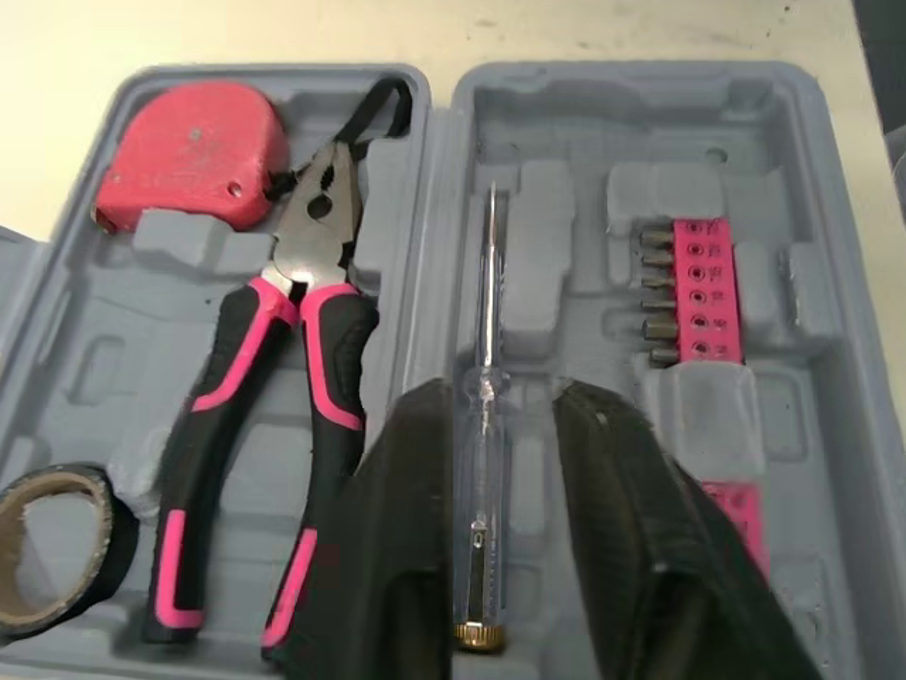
Prompt: Give your best guess for how wide the red tape measure at pixel (x=191, y=149) is.
Response: 5.9 cm

Prompt: the depth at the red tape measure at pixel (x=191, y=149)?
Response: 18.9 cm

Prompt: If I drew a straight line from the black tape roll at pixel (x=55, y=546) to the red tape measure at pixel (x=191, y=149), how long would it be?
Response: 12.9 cm

